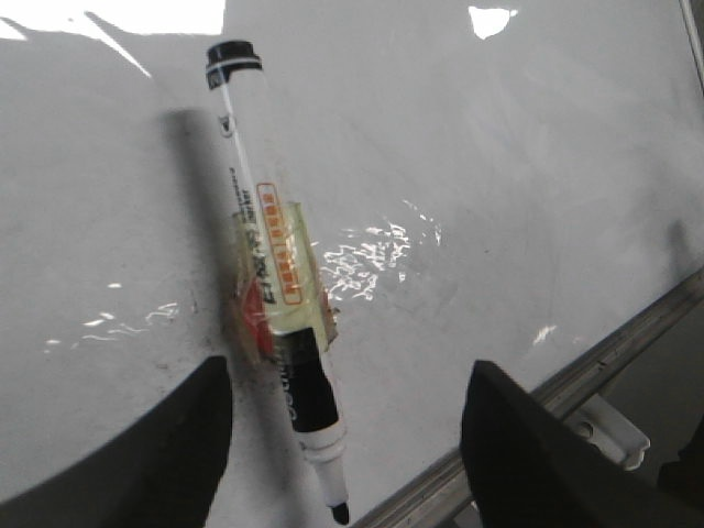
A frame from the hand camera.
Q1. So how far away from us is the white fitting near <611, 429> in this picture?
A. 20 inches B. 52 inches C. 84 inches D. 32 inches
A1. A

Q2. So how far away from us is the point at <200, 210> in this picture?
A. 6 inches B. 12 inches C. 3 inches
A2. A

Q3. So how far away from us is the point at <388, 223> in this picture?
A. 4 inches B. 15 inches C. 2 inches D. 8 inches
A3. D

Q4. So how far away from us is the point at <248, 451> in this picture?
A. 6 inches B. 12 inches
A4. A

